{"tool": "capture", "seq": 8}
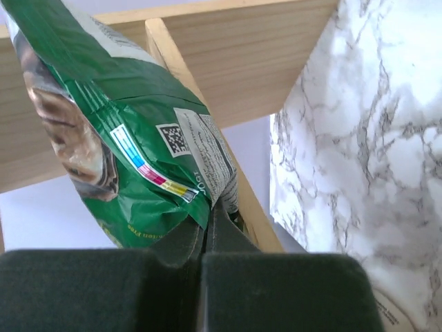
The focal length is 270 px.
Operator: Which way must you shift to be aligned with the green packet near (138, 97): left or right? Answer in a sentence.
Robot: For the green packet near (138, 97), it's left.
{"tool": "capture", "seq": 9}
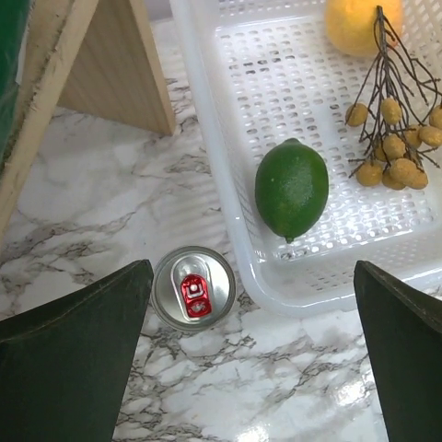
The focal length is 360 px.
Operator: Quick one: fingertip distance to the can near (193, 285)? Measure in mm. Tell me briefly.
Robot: About 77 mm.
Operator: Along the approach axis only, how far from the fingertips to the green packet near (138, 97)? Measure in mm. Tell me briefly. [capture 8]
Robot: Estimated 15 mm.
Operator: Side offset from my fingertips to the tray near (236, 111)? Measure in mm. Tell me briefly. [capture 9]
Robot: About 26 mm to the left.
